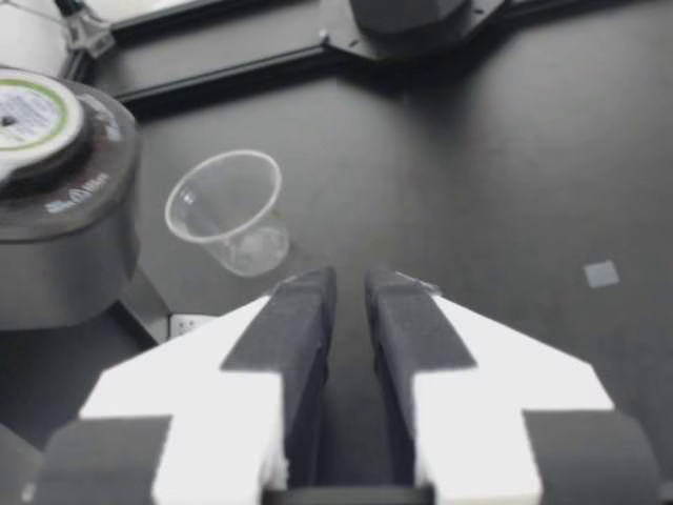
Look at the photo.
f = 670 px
spatial distance the cup at (227, 209) to the spot at (302, 173) = 81 mm.
line length the spot at (236, 81) to the spot at (385, 471) = 465 mm.
the cup at (227, 209) z-depth = 569 mm.
the spot at (136, 96) distance from viewpoint = 730 mm.
farther from lens, the spot at (236, 81) or the spot at (302, 173) = The spot at (236, 81).
